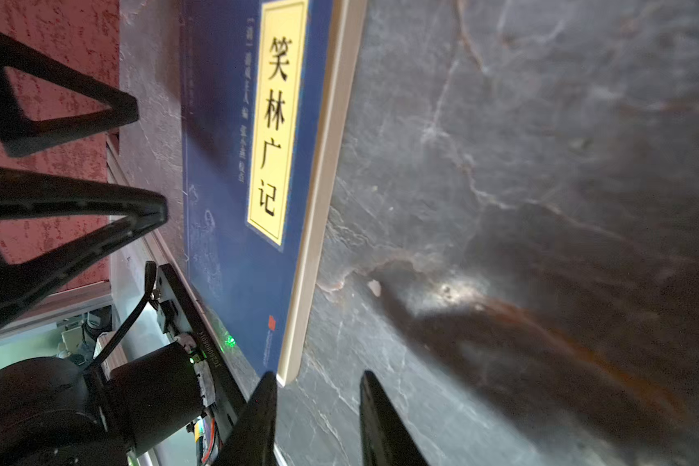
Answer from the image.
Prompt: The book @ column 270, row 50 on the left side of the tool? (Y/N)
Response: Y.

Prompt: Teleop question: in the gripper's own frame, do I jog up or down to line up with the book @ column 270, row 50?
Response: up

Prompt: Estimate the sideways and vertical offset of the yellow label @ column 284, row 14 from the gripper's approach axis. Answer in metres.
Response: left by 0.010, up by 0.110

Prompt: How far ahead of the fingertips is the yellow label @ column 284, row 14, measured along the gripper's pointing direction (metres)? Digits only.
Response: 0.070

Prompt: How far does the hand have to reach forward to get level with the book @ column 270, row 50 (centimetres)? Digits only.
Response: 7.5

